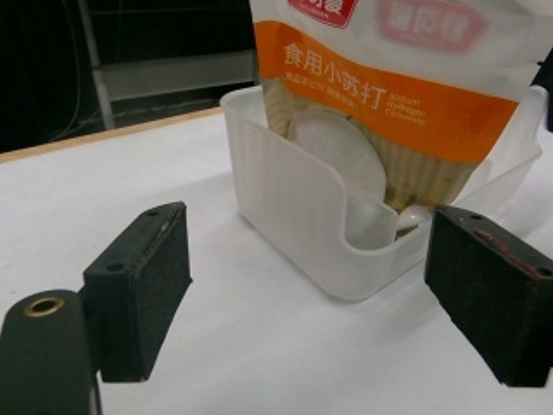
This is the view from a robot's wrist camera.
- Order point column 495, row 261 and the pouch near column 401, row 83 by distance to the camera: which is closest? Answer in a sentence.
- In the comparison between point column 495, row 261 and the pouch near column 401, row 83, the closer to the camera is point column 495, row 261.
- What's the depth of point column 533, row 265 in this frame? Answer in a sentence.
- Measured from the camera, point column 533, row 265 is 0.072m away.
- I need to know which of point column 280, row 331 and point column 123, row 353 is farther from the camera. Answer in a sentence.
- Comparing how far point column 280, row 331 and point column 123, row 353 are from the camera, the farther is point column 280, row 331.
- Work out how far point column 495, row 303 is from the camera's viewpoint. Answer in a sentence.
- The camera is separated from point column 495, row 303 by 0.077m.
